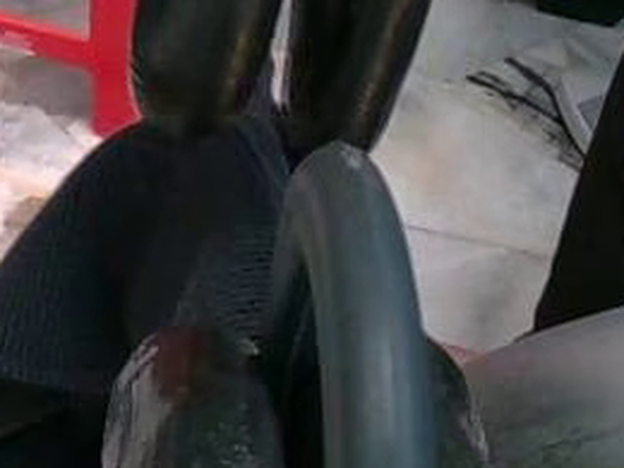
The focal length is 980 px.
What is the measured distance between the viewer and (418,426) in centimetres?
6.1

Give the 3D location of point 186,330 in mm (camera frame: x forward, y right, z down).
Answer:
(79, -10, 8)

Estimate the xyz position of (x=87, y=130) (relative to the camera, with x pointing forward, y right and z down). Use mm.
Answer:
(1194, -280, -128)

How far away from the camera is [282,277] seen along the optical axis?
3.14 inches

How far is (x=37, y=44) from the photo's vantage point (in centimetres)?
112.5

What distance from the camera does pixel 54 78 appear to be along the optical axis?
4.035 ft

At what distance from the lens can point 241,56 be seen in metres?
0.11

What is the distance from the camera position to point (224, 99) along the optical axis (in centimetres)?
11.5

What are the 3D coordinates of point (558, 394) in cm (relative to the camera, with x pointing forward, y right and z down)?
(34.6, 8.5, 5.7)

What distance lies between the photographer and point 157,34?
0.12 metres

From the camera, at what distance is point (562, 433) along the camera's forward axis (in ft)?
1.11

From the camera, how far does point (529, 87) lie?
1.50 metres
